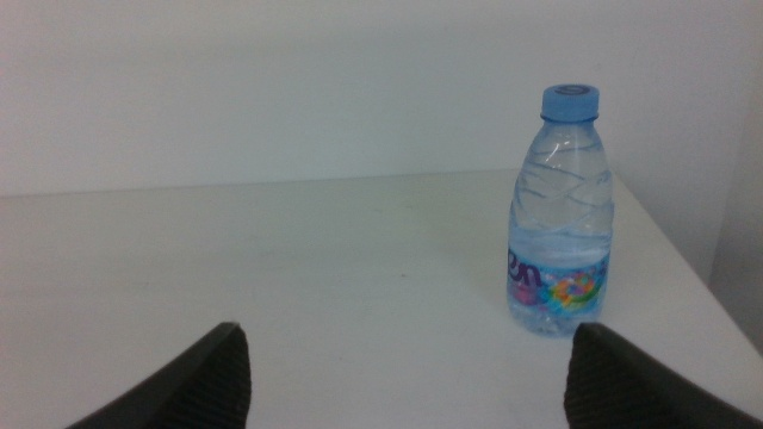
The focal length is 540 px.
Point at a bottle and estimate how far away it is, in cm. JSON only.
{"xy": [563, 206], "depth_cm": 33.6}
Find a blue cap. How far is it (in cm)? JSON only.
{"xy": [570, 99], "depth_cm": 31.3}
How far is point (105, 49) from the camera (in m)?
0.60
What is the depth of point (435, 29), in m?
0.57
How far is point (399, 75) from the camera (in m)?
0.60
